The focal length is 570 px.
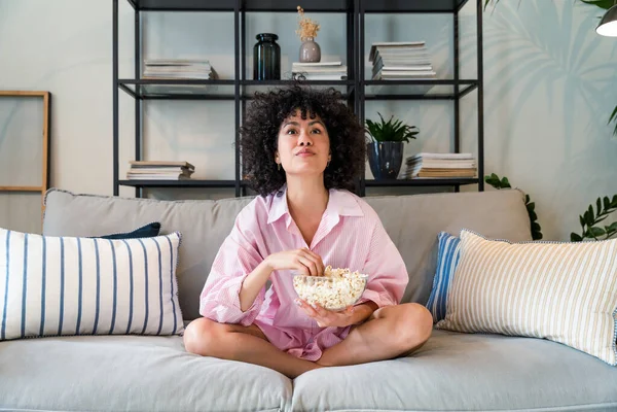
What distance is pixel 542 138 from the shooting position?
9.25ft

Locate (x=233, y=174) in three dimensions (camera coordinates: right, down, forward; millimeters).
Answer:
(-368, -155, 2797)

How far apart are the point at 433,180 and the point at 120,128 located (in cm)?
151

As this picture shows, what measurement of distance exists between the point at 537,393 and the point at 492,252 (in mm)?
540

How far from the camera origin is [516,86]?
2.81 m

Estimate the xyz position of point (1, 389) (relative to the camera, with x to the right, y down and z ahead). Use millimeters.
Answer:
(-669, 400, 1234)

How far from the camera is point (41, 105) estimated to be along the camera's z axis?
272cm

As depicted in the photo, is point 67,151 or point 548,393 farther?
point 67,151

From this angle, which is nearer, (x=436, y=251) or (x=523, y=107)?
(x=436, y=251)

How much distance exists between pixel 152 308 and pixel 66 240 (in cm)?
33

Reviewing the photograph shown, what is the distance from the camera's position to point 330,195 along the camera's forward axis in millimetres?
1788

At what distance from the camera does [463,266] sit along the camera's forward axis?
1.76 m

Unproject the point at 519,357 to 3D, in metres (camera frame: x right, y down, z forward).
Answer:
(0.51, 0.37, 1.37)

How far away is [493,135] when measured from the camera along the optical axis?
2814 millimetres

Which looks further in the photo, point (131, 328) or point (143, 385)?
point (131, 328)

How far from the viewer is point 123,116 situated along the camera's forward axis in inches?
108

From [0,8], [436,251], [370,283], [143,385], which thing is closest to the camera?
[143,385]

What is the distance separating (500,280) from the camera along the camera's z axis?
163 centimetres

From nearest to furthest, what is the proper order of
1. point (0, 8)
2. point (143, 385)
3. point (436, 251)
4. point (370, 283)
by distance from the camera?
point (143, 385) < point (370, 283) < point (436, 251) < point (0, 8)

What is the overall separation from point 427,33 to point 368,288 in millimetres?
1661

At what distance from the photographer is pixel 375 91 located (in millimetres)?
2715

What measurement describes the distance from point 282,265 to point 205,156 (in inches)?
58.4

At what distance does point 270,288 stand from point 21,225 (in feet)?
5.29
